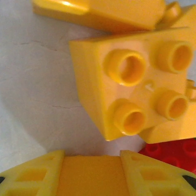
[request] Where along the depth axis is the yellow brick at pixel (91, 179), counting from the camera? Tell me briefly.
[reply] The camera is 6.7 cm from the yellow brick at pixel (91, 179).
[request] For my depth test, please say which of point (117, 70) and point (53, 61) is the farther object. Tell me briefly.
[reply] Point (53, 61) sits farther back.
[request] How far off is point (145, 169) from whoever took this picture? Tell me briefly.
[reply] Its depth is about 7.1 cm.
